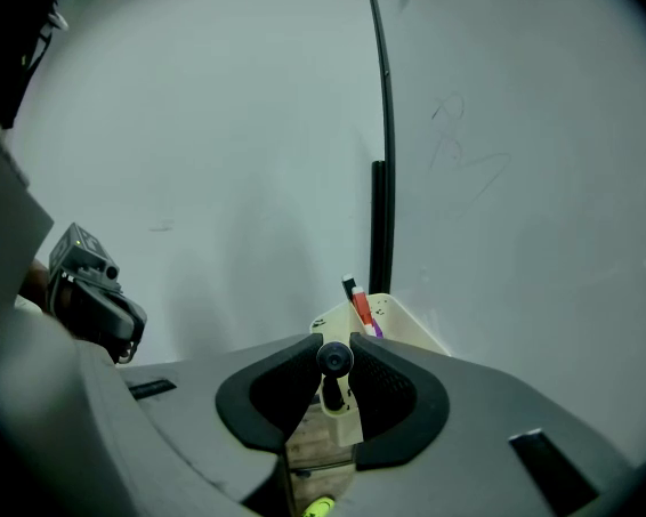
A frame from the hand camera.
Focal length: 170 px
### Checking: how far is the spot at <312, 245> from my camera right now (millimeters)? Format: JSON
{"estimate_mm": 633}

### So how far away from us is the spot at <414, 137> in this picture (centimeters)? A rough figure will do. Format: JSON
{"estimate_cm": 13}

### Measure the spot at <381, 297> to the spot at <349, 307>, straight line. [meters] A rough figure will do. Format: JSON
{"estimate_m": 0.05}

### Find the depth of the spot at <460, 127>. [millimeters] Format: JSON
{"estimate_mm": 80}

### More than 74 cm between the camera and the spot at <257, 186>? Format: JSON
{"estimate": false}

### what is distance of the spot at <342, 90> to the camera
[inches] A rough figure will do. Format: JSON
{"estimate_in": 19}

